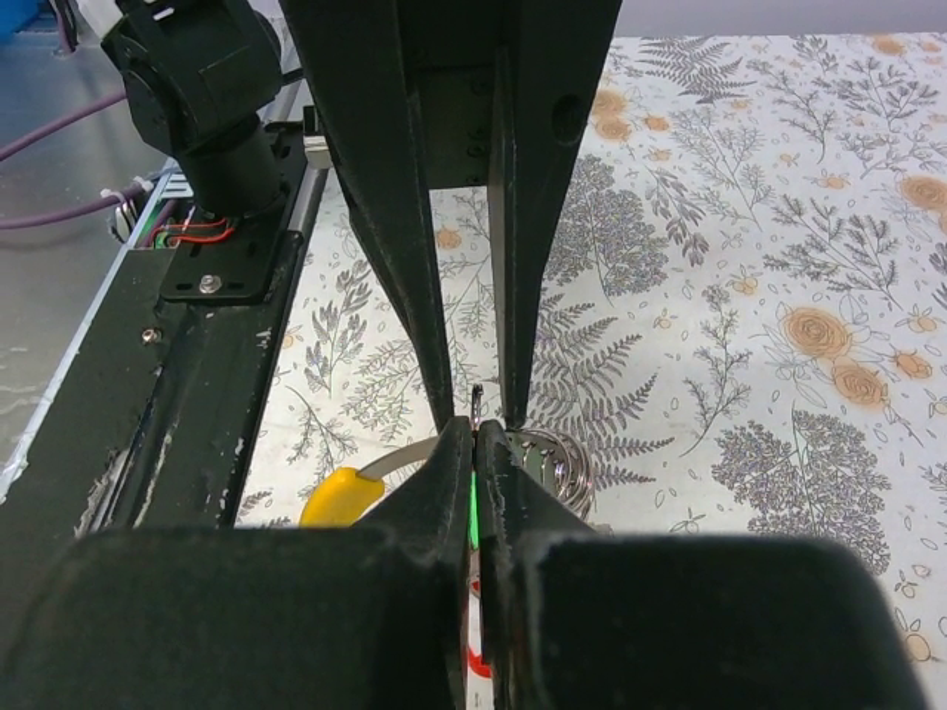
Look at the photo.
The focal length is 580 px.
Question: Checking alignment with the cloth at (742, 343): does the arm go left or right?
Answer: right

Question: Along the gripper's pointing direction, how far is the fingertip plane from the cloth, in cm? Just the number.
Answer: 15.4

